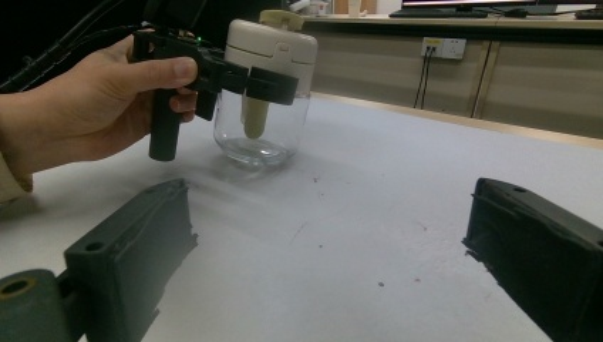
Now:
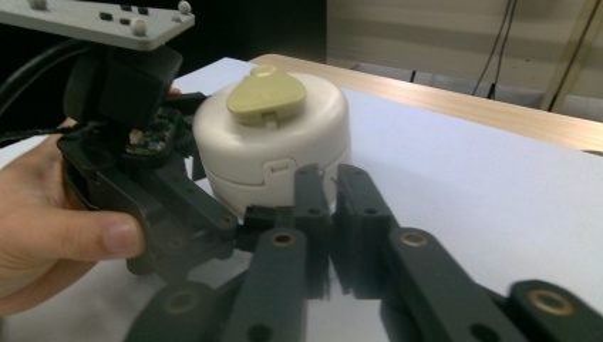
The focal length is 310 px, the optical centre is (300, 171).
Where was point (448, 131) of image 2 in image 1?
[364, 114]
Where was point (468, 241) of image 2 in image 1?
[369, 157]
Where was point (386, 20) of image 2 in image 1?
[331, 74]
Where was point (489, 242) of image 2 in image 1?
[382, 157]
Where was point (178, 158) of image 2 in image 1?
moved
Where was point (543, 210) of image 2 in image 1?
[417, 144]
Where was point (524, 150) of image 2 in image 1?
[411, 121]
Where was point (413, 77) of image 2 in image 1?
hidden
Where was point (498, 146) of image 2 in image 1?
[395, 119]
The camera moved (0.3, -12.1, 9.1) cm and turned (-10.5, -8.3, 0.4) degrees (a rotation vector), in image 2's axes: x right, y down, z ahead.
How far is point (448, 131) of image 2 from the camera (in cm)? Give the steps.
Match in image 1: (364, 114)
Lens distortion: small
With the camera's turn undone = (364, 114) rotated by (10.5, 8.3, -0.4) degrees = (417, 48)
Shift in y = 48 − 131 = -83 px
Pixels from centre = 48 − 171 = -123 px
Depth = (focal length × move down − pixels from centre × move ahead) / shift = (310 × (-12.1) − (-123) × 9.1) / (-83) = (-3751 − (-1119.3)) / (-83) = -2631.7 / (-83) = 31.7 cm
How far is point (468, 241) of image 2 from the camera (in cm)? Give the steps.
Match in image 1: (369, 157)
Lens distortion: small
With the camera's turn undone = (369, 157) rotated by (10.5, 8.3, -0.4) degrees = (420, 96)
Shift in y = 96 − 241 = -145 px
Pixels from centre = 96 − 171 = -75 px
Depth = (focal length × move down − pixels from centre × move ahead) / shift = (310 × (-12.1) − (-75) × 9.1) / (-145) = (-3751 − (-682.5)) / (-145) = -3068.5 / (-145) = 21.2 cm
